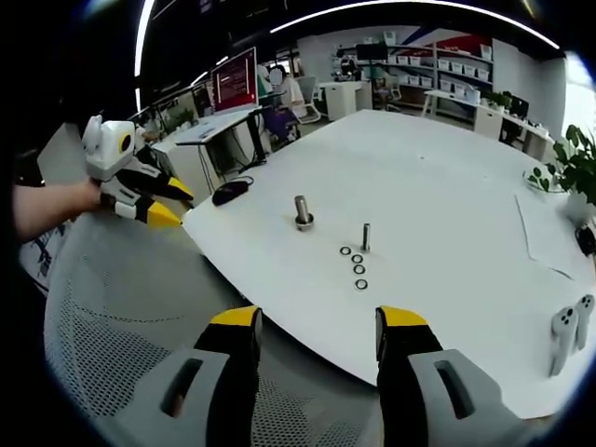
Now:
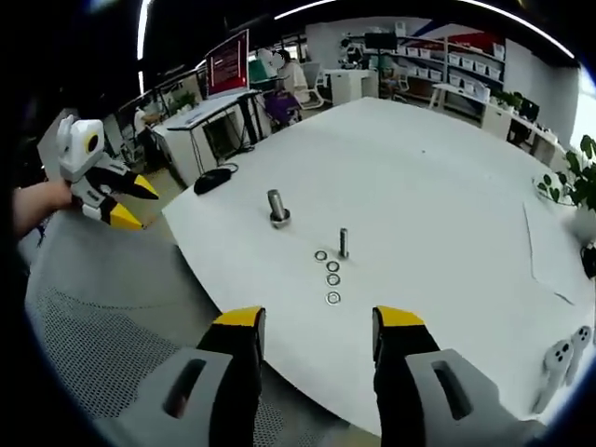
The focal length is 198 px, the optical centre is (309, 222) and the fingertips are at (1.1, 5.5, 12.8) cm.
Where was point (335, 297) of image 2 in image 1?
[362, 284]
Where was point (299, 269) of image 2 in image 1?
[326, 265]
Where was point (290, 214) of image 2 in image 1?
[313, 218]
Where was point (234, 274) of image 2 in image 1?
[266, 274]
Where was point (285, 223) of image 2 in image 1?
[309, 225]
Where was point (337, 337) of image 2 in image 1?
[368, 317]
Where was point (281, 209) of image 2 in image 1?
[306, 213]
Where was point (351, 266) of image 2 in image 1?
[374, 258]
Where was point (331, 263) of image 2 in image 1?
[356, 256]
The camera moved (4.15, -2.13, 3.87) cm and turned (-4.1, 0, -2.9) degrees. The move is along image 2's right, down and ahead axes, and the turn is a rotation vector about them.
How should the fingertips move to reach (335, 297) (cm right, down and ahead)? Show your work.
Same point in image 1: (362, 284)
Lens distortion: small
With the camera's turn undone = (362, 284) rotated by (4.1, 0, 2.9) degrees = (358, 271)
Shift in y = 271 - 297 = -26 px
Pixels from centre = 271 - 222 = 49 px
Depth = (focal length * move down - pixels from centre * move ahead) / shift = (198 * (-2.13) - 49 * 3.87) / (-26) = (-421.74 - 189.63) / (-26) = -611.37 / (-26) = 23.5 cm
Right of the camera ≈ 3.2 cm
Down from the camera ≈ 9.4 cm
Offset = (right, down, depth) - fingertips = (3.2, 9.4, 23.5) - (1.1, 5.5, 12.8) = (2.1, 3.9, 10.7) cm
Between the fingers? no
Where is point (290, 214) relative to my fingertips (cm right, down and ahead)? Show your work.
Same point in image 1: (313, 218)
Lens distortion: small
With the camera's turn undone = (313, 218) rotated by (4.1, 0, 2.9) degrees = (314, 204)
Shift in x = 314 - 290 = 24 px
Pixels from centre = 314 - 309 = 5 px
Depth = (focal length * move right - pixels from centre * move ahead) / shift = (198 * 4.15 - 5 * 3.87) / 24 = (821.7 - 19.35) / 24 = 802.35 / 24 = 33.4 cm
Right of the camera ≈ -3.4 cm
Down from the camera ≈ -1.4 cm
Offset = (right, down, depth) - fingertips = (-3.4, -1.4, 33.4) - (1.1, 5.5, 12.8) = (-4.5, -6.9, 20.6) cm
Between the fingers? no
